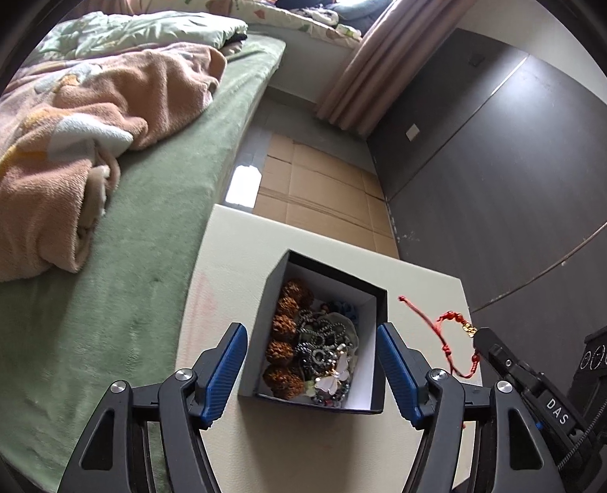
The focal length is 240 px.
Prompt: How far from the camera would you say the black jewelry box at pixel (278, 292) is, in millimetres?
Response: Maybe 168 millimetres.

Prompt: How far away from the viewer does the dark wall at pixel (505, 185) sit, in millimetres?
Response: Around 613 millimetres.

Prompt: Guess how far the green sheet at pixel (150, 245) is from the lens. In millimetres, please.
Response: 202 millimetres from the camera.

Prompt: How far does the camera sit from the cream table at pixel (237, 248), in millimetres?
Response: About 242 millimetres from the camera.

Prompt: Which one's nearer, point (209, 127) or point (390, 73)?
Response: point (209, 127)

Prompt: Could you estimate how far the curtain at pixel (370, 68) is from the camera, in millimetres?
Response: It's 1107 millimetres away.

